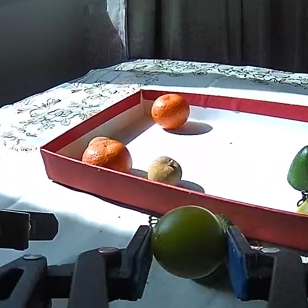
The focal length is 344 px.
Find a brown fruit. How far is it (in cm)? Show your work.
Pixel: (165, 170)
Edges: (149, 166), (181, 173)
Apparent span = sqrt((181 - 149)^2 + (173 - 166)^2) = 33 px
Actual span: about 2.8 cm
Distance = focal length * actual span / apparent span = 344 * 2.8 / 33 = 29.2 cm
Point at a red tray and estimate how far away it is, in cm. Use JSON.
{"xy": [237, 213], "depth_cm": 22.8}
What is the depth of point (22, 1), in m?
0.802
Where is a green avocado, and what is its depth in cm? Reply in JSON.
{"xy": [305, 166], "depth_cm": 27.8}
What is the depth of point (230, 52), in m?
0.983
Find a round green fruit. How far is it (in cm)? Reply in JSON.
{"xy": [189, 241], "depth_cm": 11.9}
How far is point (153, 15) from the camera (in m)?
0.823
